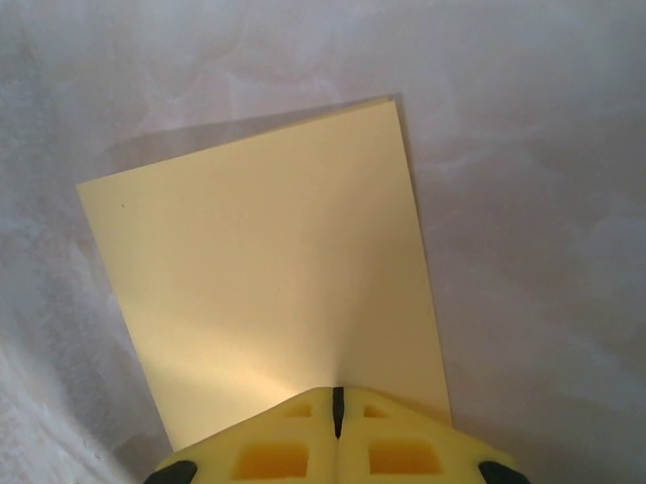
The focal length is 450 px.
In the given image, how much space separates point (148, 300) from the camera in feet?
0.424

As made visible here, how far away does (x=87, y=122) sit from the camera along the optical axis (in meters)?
0.124

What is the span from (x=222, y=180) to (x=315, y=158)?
26mm

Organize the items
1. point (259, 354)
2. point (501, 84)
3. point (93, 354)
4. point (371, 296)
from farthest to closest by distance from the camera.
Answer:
point (93, 354) > point (259, 354) > point (371, 296) > point (501, 84)

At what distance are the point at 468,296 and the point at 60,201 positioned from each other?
134 mm

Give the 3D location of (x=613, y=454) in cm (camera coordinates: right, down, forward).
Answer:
(4.3, 3.1, 6.4)

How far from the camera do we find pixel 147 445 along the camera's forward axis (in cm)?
15.9

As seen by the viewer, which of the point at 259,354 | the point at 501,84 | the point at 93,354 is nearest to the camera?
the point at 501,84

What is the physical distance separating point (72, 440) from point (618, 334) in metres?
0.226

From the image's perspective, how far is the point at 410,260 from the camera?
75 mm

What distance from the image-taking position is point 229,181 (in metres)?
0.096

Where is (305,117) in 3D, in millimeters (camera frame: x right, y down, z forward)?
(-3, -22, 81)

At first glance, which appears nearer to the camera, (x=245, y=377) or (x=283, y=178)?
(x=283, y=178)

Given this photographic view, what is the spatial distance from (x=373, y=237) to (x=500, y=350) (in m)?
0.028

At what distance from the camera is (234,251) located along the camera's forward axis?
3.99 inches

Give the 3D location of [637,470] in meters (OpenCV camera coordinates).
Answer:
(0.046, 0.033, 0.063)

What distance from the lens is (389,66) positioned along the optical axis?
69 millimetres

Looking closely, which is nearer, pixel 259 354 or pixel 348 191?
pixel 348 191

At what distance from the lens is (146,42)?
101 mm

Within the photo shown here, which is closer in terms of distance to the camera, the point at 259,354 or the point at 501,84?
the point at 501,84

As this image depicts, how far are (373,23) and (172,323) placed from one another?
9.4 cm

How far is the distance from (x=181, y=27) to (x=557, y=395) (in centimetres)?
9.8

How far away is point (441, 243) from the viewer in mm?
72
